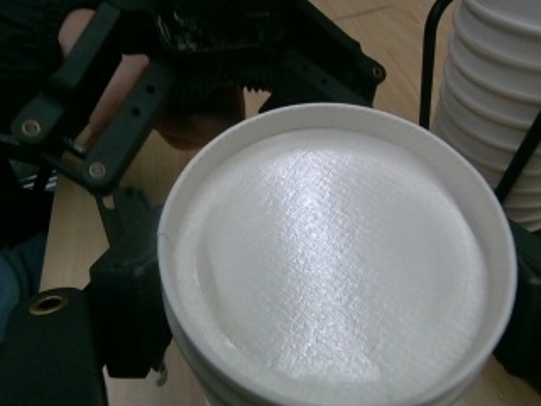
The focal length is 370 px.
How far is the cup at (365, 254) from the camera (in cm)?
7.6
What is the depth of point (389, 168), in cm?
9.4
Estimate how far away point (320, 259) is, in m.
0.08
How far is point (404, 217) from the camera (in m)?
0.09
